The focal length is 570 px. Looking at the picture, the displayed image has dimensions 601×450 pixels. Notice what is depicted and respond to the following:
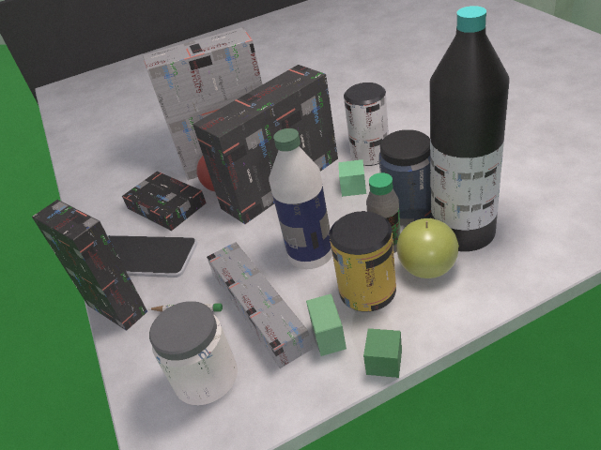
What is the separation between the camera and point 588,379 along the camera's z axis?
1.497m

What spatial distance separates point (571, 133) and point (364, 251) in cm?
49.8

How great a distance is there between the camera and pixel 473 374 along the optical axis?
1.566m

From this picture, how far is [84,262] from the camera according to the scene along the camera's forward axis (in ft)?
2.194

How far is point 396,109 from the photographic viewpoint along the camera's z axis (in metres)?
1.055

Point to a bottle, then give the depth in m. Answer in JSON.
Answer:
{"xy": [300, 202], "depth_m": 0.703}

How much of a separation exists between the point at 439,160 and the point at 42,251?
6.592ft

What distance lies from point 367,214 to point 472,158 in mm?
139

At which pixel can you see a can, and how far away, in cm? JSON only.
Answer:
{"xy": [366, 121], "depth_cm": 87.5}

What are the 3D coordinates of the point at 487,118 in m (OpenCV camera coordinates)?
(0.209, -0.119, 0.623)

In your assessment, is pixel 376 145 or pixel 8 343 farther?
pixel 8 343

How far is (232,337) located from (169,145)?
50.0cm

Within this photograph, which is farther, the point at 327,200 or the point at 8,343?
the point at 8,343

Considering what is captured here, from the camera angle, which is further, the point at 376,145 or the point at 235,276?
the point at 376,145

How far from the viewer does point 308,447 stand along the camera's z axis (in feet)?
4.888

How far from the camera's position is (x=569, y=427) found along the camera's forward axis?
141.0 cm

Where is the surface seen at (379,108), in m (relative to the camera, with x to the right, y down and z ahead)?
(0.122, -0.180, 0.867)

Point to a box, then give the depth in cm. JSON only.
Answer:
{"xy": [164, 200], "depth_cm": 90.7}

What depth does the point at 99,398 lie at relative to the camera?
1718mm

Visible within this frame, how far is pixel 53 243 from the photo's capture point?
705mm
